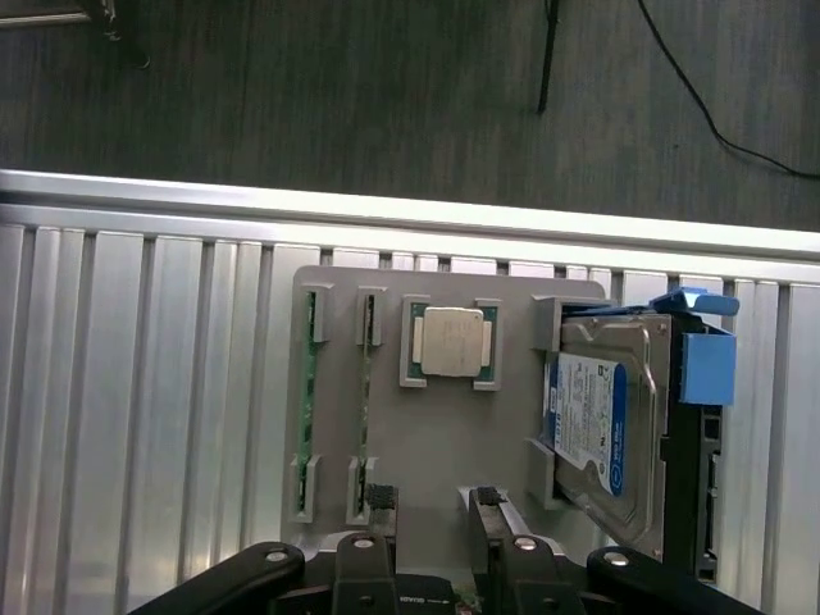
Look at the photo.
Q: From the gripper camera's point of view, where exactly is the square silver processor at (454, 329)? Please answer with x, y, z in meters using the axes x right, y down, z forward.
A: (0.029, 0.010, 0.320)
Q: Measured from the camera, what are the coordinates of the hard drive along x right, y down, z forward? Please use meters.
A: (0.093, 0.056, 0.209)
